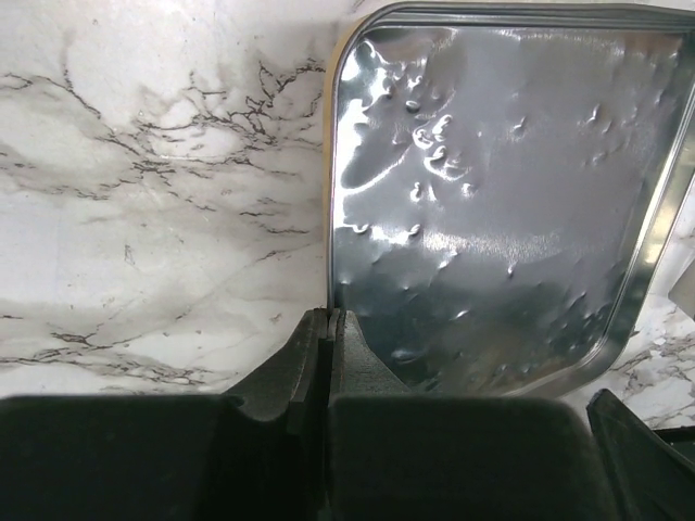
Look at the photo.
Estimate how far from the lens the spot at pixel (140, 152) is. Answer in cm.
16.0
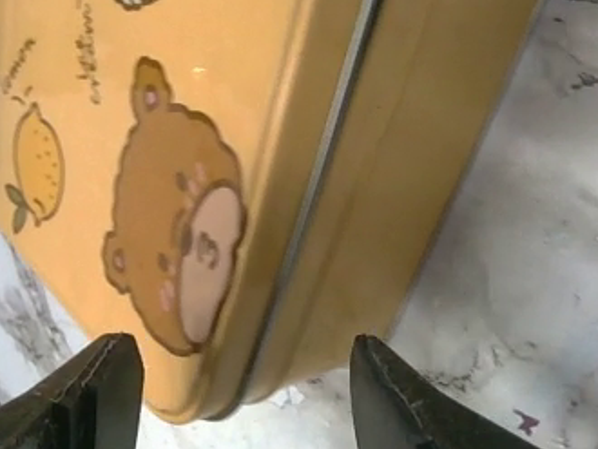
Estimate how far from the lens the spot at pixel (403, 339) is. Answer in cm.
20.2
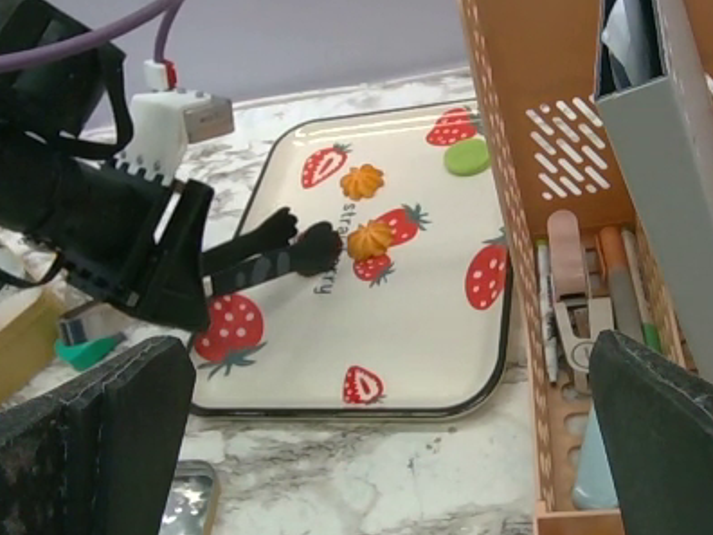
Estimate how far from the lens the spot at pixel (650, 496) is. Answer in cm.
10.9
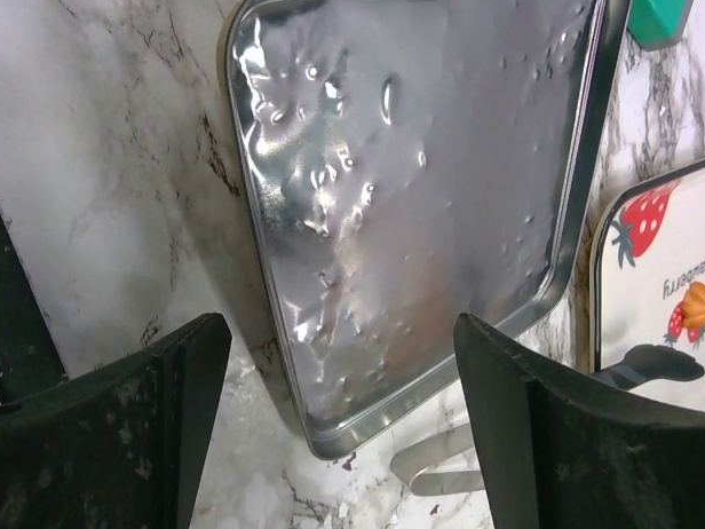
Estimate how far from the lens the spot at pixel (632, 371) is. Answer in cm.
28.9
